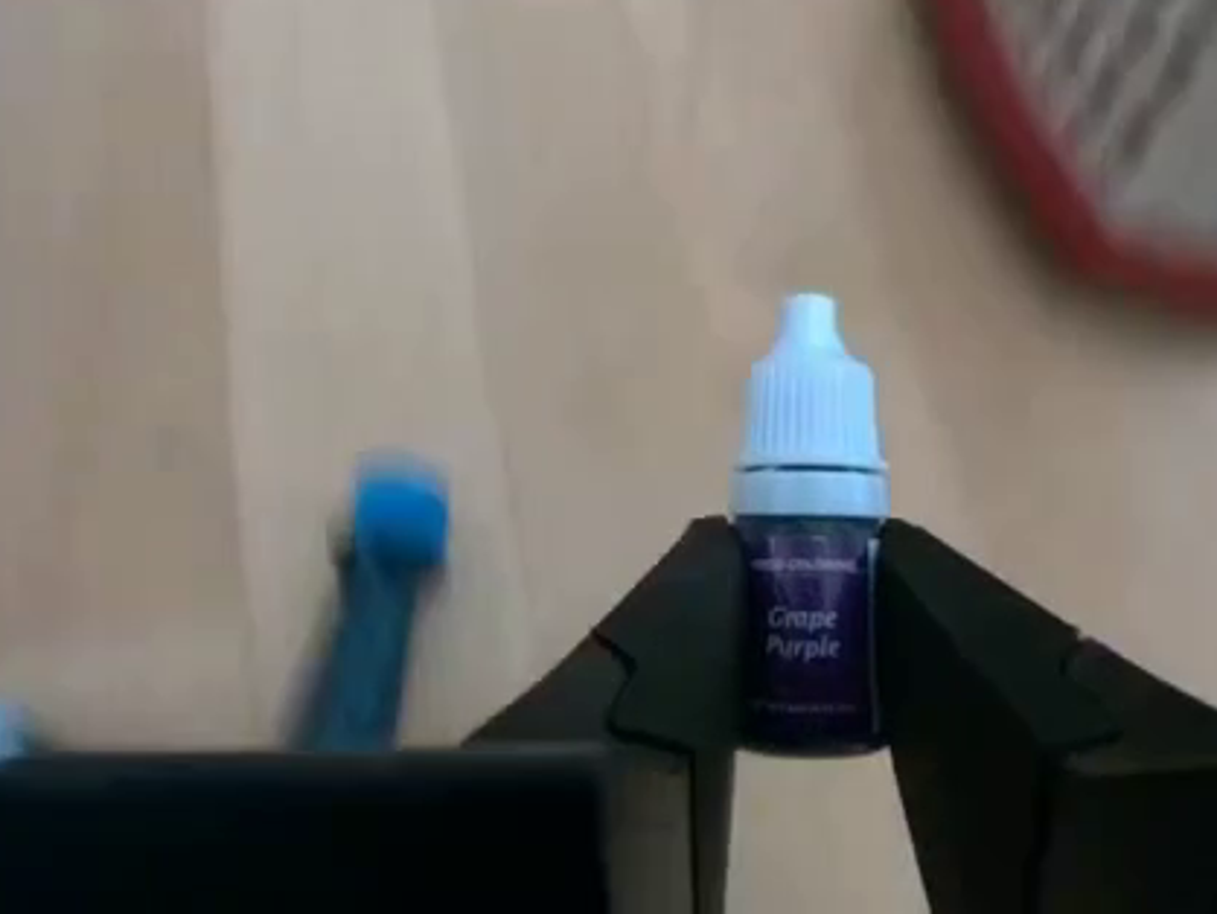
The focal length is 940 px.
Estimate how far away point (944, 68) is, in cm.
24.4
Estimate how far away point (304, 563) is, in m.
0.155
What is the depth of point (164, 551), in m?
0.150
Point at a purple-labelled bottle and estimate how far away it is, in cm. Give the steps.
Pixel: (810, 467)
Endpoints: (809, 295), (809, 752)
Span in pixels = 752 - 295 = 457 px
Actual span ~ 4.8 cm
Depth = focal length * actual span / span in pixels = 940 * 4.8 / 457 = 9.9 cm
